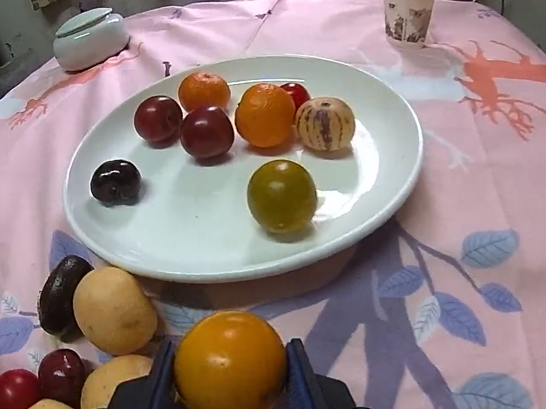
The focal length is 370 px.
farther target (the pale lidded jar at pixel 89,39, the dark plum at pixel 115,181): pale lidded jar
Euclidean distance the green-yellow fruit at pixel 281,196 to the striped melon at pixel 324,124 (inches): 3
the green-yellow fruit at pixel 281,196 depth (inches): 7
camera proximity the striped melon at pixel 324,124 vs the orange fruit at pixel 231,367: orange fruit
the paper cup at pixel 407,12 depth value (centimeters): 32
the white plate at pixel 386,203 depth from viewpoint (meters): 0.17
